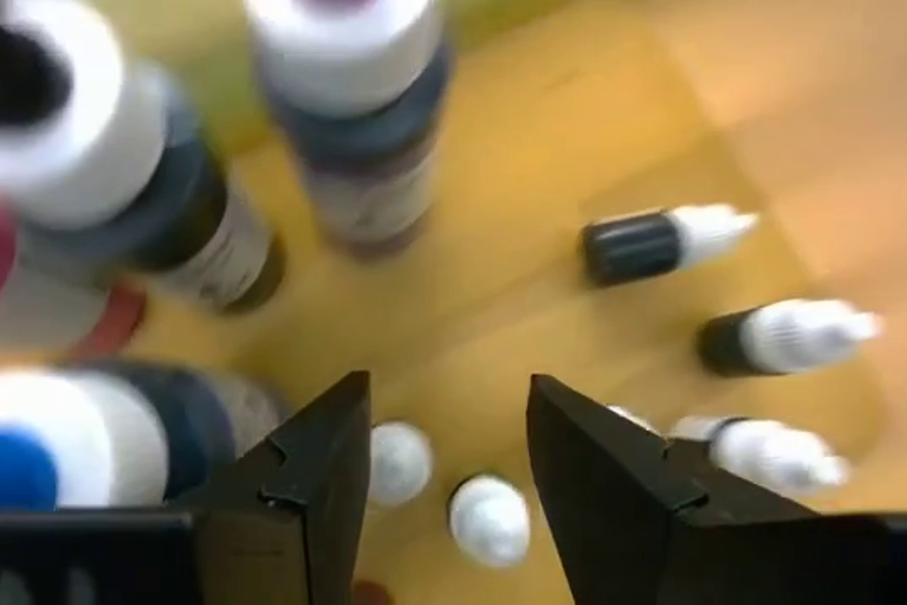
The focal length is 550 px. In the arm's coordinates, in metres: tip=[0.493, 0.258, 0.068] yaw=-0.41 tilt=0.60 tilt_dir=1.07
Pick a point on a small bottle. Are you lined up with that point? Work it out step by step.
Small bottle: at (798, 335)
Going straight down, the gripper lands at: (433, 416)
Offset right in the picture ≈ 0.081 m
Offset up in the picture ≈ 0.015 m
Picture right, in the arm's axes = (cos(yaw), sin(yaw)) = (cos(-0.41), sin(-0.41)) = (0.917, -0.399)
Picture up, in the arm's axes = (-sin(yaw), cos(yaw)) = (0.399, 0.917)
Move = offset right * picture right + offset up * picture up = 0.081 * (0.917, -0.399) + 0.015 * (0.399, 0.917) = (0.080, -0.019) m
New position = tip + move = (0.493, 0.258) + (0.080, -0.019) = (0.573, 0.239) m
Distance to move = sqrt(0.080^2 + (-0.019)^2) = 0.082 m
Lined up (within 0.02 m)? 0.082 >= 0.02, so no
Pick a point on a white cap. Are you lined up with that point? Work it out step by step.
White cap: at (489, 506)
Going straight down, the gripper lands at: (433, 416)
Offset right in the picture ≈ 0.008 m
Offset up in the picture ≈ -0.021 m
Picture right, in the arm's axes = (cos(yaw), sin(yaw)) = (cos(-0.41), sin(-0.41)) = (0.917, -0.399)
Picture up, in the arm's axes = (-sin(yaw), cos(yaw)) = (0.399, 0.917)
Move = offset right * picture right + offset up * picture up = 0.008 * (0.917, -0.399) + (-0.021) * (0.399, 0.917) = (-0.001, -0.022) m
New position = tip + move = (0.493, 0.258) + (-0.001, -0.022) = (0.492, 0.236) m
Distance to move = sqrt((-0.001)^2 + (-0.022)^2) = 0.022 m
Lined up (within 0.02 m)? 0.022 >= 0.02, so no
